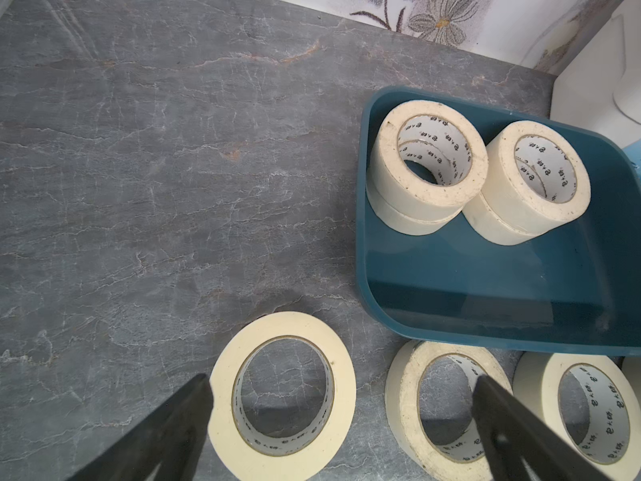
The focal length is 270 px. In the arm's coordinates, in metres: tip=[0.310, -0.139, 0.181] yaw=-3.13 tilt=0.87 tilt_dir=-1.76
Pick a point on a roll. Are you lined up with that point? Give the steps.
Roll: at (256, 456)
Going straight down, the gripper lands at: (297, 365)
Error right in the image ≈ -0.030 m
Error up in the image ≈ -0.056 m
Image right, in the arm's axes = (cos(yaw), sin(yaw)) = (cos(-3.13), sin(-3.13)) = (-1.000, -0.012)
Image up, in the arm's axes = (-sin(yaw), cos(yaw)) = (0.012, -1.000)
Move = error right · image right + error up · image up = -0.030 · (-1.000, -0.012) + (-0.056) · (0.012, -1.000) = (0.029, 0.056) m
Goal = tip + move = (0.310, -0.139) + (0.029, 0.056) = (0.339, -0.083) m
Length of the move = √(0.029² + 0.056²) = 0.063 m
Lined up (within 0.02 m)? 0.063 ≥ 0.02, so no
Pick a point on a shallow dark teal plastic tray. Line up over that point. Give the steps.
Shallow dark teal plastic tray: at (574, 291)
Going straight down, the gripper lands at: (297, 365)
Error right in the image ≈ 0.337 m
Error up in the image ≈ 0.073 m
Image right, in the arm's axes = (cos(yaw), sin(yaw)) = (cos(-3.13), sin(-3.13)) = (-1.000, -0.012)
Image up, in the arm's axes = (-sin(yaw), cos(yaw)) = (0.012, -1.000)
Move = error right · image right + error up · image up = 0.337 · (-1.000, -0.012) + 0.073 · (0.012, -1.000) = (-0.336, -0.077) m
Goal = tip + move = (0.310, -0.139) + (-0.336, -0.077) = (-0.026, -0.216) m
Length of the move = √((-0.336)² + (-0.077)²) = 0.345 m
Lined up before moving (within 0.02 m)? 0.345 ≥ 0.02, so no
